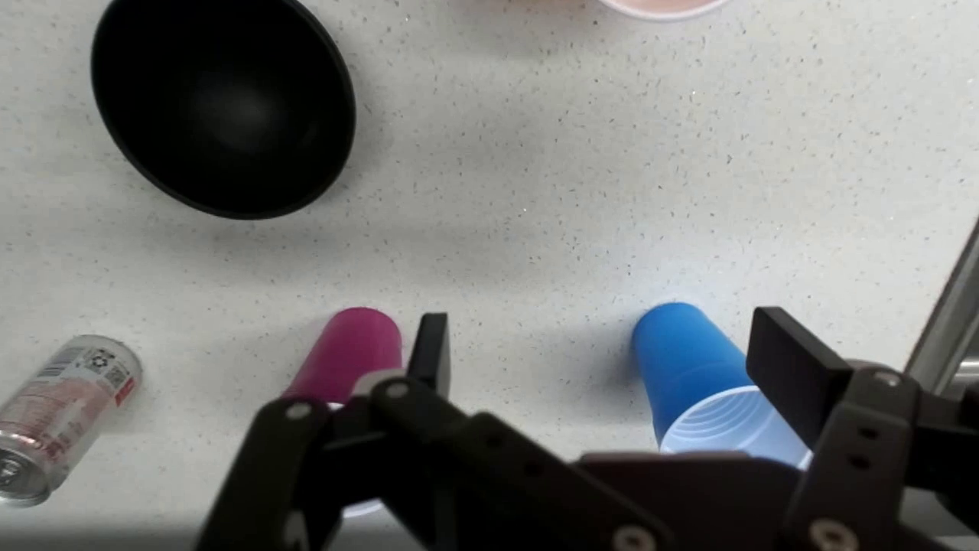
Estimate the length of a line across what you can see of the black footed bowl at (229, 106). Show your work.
Actual size ~ 12.3 cm
Edge pixels: (99, 110), (356, 110)
Apparent size = 356 - 99 = 257 px
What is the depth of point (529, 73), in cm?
33.0
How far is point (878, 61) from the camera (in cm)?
33.5
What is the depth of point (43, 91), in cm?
32.3
